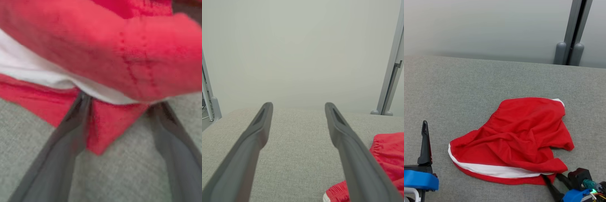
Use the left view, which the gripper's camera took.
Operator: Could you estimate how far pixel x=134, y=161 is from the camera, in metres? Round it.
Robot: 0.08 metres
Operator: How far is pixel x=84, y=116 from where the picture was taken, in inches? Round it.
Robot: 3 inches
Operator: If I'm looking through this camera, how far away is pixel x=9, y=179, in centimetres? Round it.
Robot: 10 centimetres
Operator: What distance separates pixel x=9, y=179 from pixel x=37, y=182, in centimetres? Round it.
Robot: 4 centimetres
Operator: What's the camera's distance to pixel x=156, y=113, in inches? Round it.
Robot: 3 inches
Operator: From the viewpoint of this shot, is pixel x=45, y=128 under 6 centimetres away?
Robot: nope
